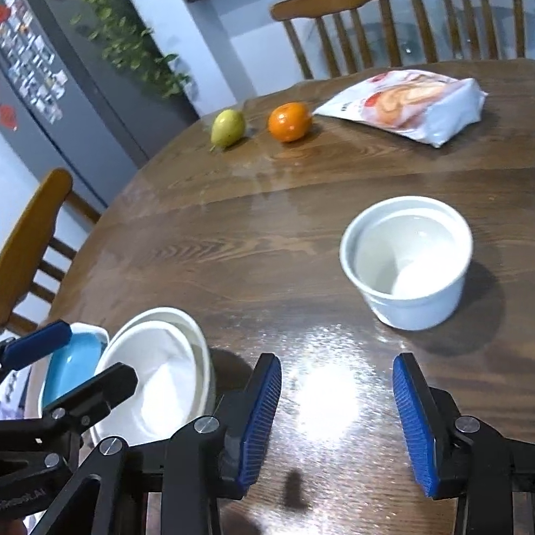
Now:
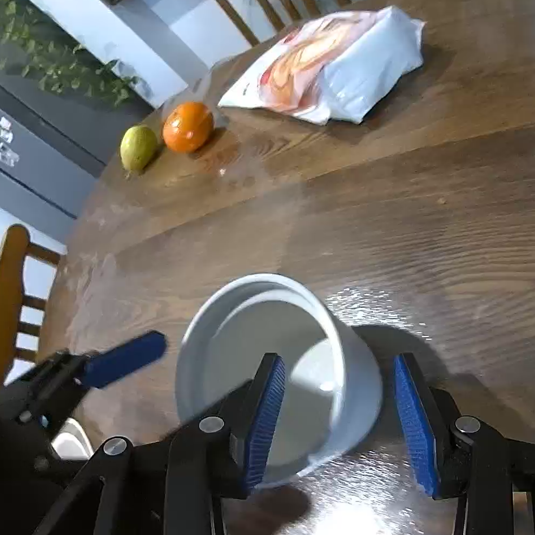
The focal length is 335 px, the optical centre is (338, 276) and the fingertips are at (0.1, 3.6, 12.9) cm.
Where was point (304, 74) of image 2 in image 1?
[412, 106]
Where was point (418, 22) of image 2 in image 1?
[483, 92]
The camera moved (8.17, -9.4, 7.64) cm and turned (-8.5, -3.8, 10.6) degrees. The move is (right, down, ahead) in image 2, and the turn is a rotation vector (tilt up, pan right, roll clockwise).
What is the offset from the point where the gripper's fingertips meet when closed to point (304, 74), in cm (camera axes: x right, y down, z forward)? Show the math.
In image 1: (412, 106)
Lens distortion: too large to triangulate
Estimated depth: about 20.1 cm
Right of the camera: about -2.3 cm
Down from the camera: about -14.0 cm
Offset = (right, down, depth) - fingertips = (-2.3, -14.0, 20.1) - (0.1, 3.6, 12.9) = (-2.4, -17.6, 7.2) cm
Would closing now pinch that exact spot? no
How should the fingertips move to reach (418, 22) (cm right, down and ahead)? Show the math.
In image 1: (483, 92)
Lens distortion: too large to triangulate
Estimated depth: about 19.8 cm
Right of the camera: about 6.2 cm
Down from the camera: about -19.6 cm
Offset = (right, down, depth) - fingertips = (6.2, -19.6, 19.8) - (0.1, 3.6, 12.9) = (6.1, -23.2, 6.9) cm
Would closing now pinch that exact spot? no
